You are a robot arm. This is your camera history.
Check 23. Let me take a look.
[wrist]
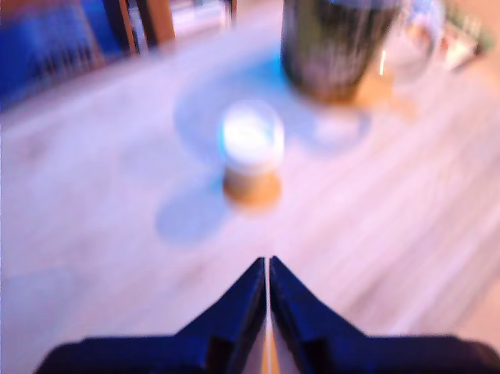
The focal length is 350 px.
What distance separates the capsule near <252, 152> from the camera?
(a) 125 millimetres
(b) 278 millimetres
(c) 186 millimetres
c
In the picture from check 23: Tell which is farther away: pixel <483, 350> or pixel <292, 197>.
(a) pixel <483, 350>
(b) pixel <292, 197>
b
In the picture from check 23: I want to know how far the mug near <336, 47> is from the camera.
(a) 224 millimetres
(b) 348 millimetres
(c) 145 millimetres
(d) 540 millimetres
a
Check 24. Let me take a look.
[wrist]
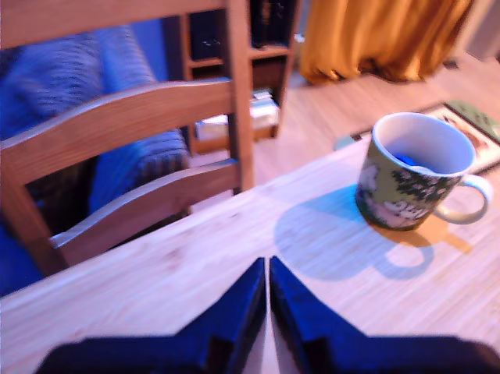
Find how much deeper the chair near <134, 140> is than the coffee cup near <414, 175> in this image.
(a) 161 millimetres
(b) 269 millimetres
a
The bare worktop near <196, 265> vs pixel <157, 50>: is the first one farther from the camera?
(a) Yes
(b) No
b
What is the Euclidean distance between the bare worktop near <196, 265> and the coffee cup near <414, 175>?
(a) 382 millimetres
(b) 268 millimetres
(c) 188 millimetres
c
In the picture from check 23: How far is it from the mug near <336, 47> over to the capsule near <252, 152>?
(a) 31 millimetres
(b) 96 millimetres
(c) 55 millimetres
b
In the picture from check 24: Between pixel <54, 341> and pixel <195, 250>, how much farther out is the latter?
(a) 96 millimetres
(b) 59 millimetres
b
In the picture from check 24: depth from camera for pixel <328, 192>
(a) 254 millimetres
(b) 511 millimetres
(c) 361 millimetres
c
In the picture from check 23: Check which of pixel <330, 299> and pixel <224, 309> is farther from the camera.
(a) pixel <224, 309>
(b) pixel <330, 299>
b
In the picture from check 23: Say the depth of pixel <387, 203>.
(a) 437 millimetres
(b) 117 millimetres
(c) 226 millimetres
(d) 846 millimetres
c
